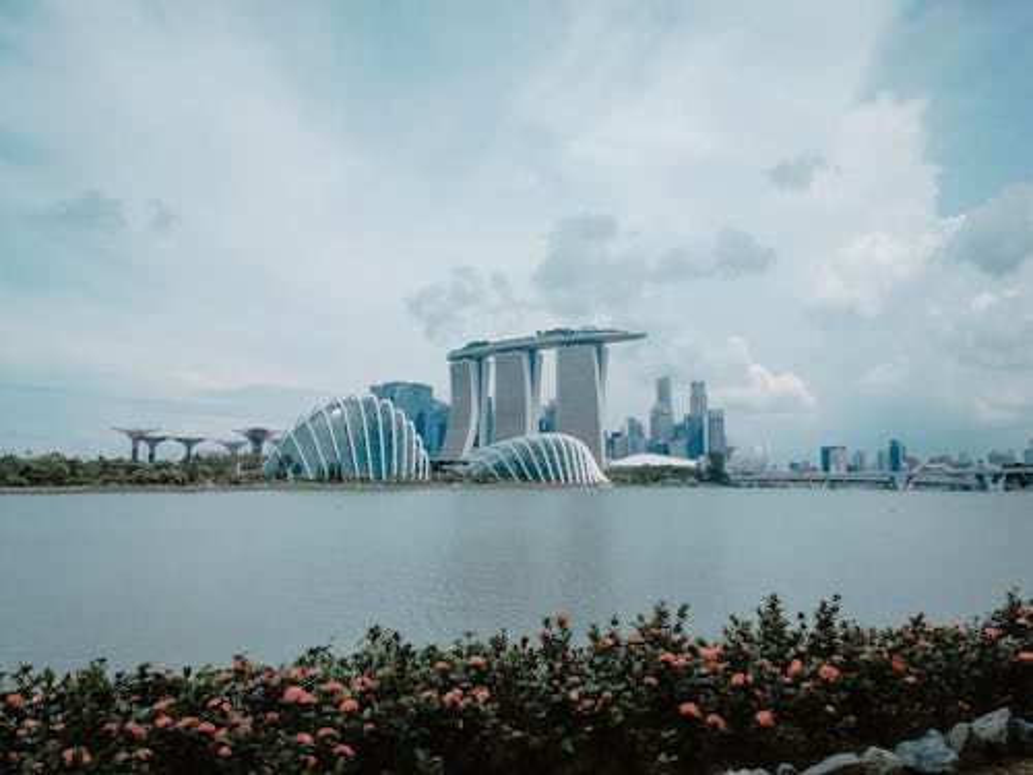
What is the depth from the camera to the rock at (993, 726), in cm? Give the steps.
Edges: (969, 725), (1010, 725)
True size across the line of sight ≈ 28.0 cm
Size in the image = 1010 - 969 = 41 px
Focal length ≈ 720 px
Distance from the camera = focal length · true size / size in the image = 720 · 28.0 / 41 = 491.7 cm
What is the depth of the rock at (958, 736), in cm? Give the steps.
Edges: (970, 726), (949, 747)
True size across the line of sight ≈ 20.3 cm
Size in the image = √((970 - 949)² + (747 - 726)²) = 30 px
Distance from the camera = focal length · true size / size in the image = 720 · 20.3 / 30 = 487.2 cm
